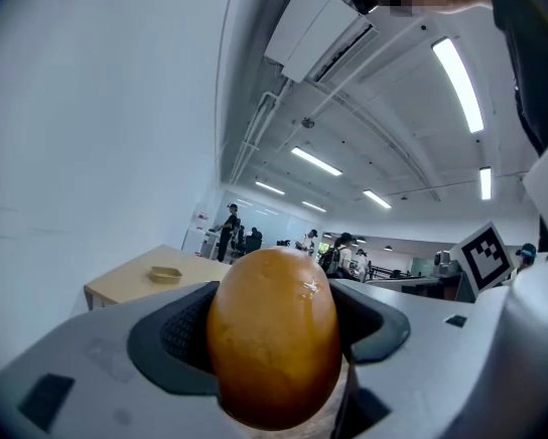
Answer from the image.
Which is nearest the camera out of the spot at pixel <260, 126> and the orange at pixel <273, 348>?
the orange at pixel <273, 348>

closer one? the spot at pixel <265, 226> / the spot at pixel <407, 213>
the spot at pixel <407, 213>

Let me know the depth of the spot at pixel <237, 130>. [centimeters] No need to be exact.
roughly 310 cm

